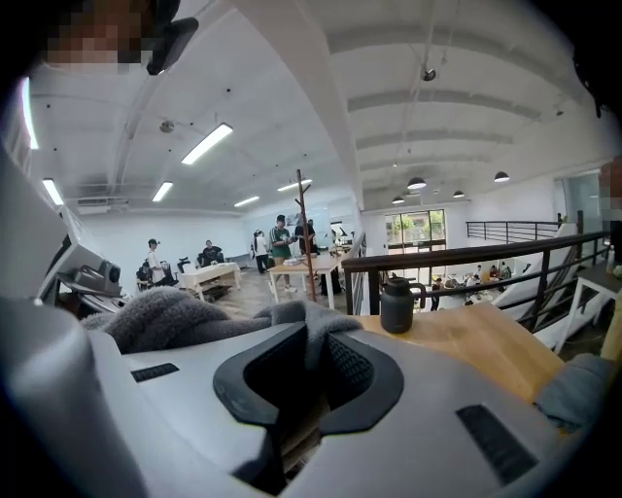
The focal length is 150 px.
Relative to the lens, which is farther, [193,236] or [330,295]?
[193,236]

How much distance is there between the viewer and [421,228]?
5298mm

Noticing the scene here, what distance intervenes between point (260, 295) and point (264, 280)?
1089 millimetres

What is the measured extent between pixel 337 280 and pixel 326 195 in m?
3.39

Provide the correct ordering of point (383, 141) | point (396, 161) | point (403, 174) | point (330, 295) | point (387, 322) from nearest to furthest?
1. point (387, 322)
2. point (330, 295)
3. point (383, 141)
4. point (396, 161)
5. point (403, 174)

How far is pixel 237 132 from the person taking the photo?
2355 mm

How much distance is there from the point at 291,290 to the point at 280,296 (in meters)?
0.31

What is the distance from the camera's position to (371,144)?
3156 millimetres

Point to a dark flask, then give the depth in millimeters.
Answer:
(396, 304), 477 millimeters

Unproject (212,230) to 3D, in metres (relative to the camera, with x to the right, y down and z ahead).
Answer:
(-3.569, -0.751, 4.660)

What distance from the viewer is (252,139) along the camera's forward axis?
2707 millimetres

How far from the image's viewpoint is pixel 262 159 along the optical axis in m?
3.59

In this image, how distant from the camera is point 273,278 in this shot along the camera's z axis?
211.9 cm

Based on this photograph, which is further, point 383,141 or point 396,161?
point 396,161

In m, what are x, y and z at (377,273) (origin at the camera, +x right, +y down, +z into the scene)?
(0.357, 0.124, 0.754)

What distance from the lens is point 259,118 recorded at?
7.000 feet

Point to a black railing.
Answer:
(466,256)

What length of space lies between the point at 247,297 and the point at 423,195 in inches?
273.55

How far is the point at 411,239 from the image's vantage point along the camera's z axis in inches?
216.02
